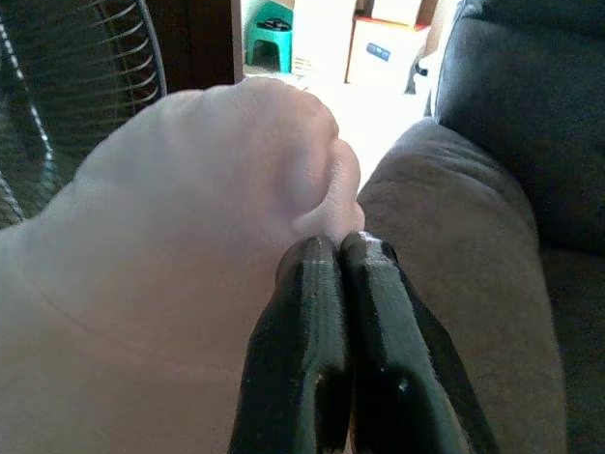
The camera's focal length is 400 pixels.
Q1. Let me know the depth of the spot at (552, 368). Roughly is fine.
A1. 36 cm

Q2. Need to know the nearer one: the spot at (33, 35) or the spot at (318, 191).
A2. the spot at (318, 191)

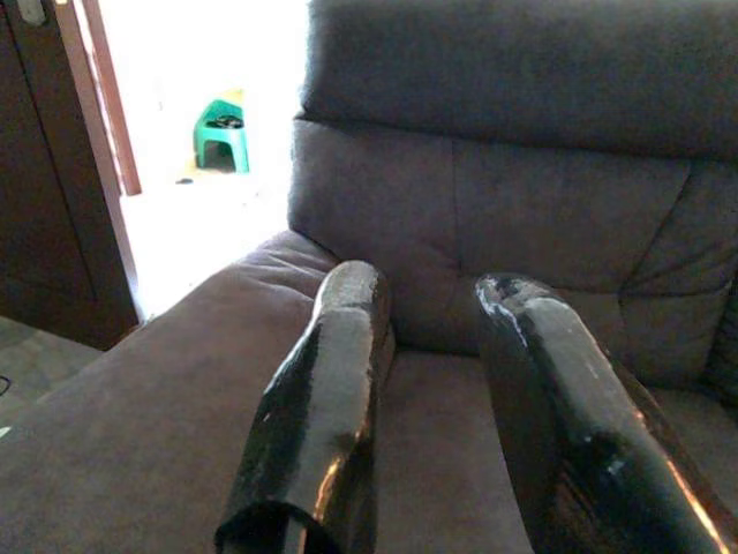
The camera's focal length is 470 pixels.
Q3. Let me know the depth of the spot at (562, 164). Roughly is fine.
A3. 61 cm

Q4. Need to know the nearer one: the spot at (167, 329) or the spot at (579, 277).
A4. the spot at (167, 329)

